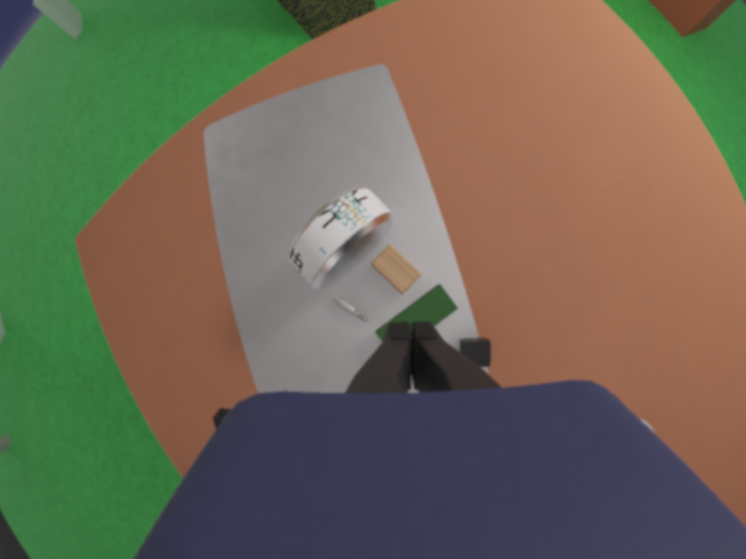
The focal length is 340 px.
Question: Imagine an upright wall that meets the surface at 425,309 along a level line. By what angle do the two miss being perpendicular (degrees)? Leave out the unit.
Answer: 0

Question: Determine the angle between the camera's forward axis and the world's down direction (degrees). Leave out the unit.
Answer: 6

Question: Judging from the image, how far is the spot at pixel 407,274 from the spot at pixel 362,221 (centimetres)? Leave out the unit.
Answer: 6.8

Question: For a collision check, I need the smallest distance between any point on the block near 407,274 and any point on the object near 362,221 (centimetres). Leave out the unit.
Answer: 0.9

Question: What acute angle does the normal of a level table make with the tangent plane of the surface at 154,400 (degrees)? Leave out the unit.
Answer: 90

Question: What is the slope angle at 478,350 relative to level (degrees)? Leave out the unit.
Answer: 0

